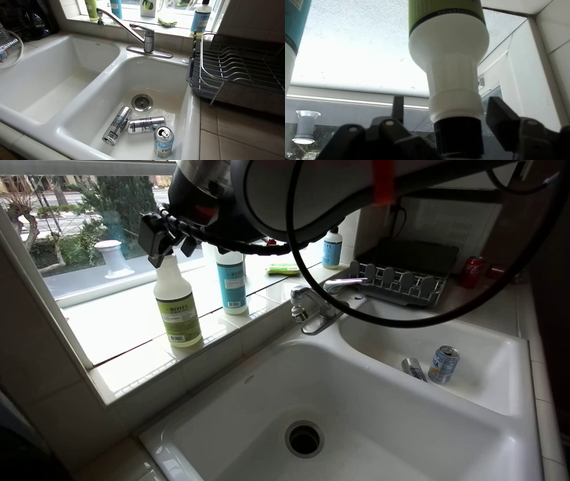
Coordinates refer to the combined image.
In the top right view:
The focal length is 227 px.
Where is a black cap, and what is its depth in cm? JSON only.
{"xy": [458, 137], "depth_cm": 14.7}
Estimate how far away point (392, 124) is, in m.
0.121
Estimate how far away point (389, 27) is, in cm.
34.7
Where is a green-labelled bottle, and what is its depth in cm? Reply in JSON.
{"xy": [451, 46], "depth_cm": 17.1}
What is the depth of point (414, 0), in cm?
19.7
